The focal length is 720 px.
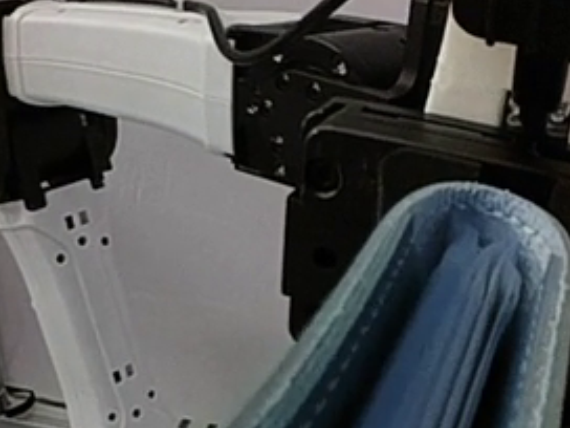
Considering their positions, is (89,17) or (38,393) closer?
(89,17)

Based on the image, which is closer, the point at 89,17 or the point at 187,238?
the point at 89,17

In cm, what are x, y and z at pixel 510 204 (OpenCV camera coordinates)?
(2.8, -0.2, 8.8)

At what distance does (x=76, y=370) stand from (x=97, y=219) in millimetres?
99

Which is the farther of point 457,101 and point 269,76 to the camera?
point 269,76

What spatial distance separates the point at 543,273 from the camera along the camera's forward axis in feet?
0.240

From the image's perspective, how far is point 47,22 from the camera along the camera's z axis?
347 millimetres

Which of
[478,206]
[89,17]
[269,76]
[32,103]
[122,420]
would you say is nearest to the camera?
[478,206]

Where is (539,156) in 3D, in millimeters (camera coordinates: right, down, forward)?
(52, -13, 141)

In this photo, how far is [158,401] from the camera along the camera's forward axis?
47.9 centimetres

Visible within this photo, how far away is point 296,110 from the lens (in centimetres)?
25.1

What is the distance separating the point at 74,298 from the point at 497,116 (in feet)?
1.122

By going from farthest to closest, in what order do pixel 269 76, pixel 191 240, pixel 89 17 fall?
pixel 191 240 > pixel 89 17 > pixel 269 76

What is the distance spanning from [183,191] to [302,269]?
18.47 inches

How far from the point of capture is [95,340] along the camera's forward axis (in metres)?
0.447

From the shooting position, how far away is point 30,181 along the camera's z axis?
1.327ft

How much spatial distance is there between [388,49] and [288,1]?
30.3cm

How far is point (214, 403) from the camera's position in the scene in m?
0.712

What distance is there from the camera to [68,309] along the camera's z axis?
17.08 inches

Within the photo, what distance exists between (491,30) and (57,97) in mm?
278

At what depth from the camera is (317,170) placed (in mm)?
157

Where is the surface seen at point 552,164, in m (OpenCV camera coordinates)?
(0.053, -0.011, 0.138)

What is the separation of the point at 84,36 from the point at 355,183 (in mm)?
226
